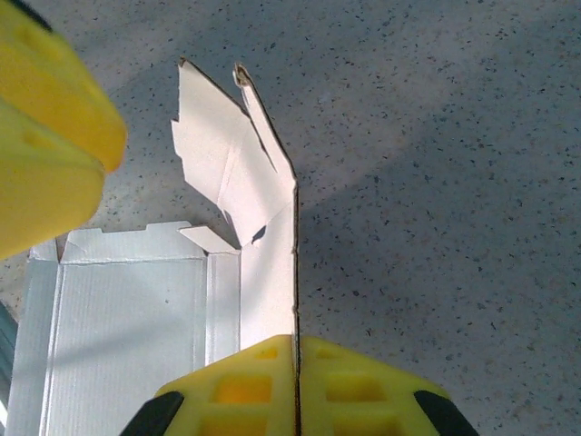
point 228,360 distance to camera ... 7.6 cm
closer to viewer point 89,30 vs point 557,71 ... point 557,71
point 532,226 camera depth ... 20.4 cm
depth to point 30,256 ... 29.0 cm
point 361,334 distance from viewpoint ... 21.4 cm
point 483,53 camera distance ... 23.2 cm
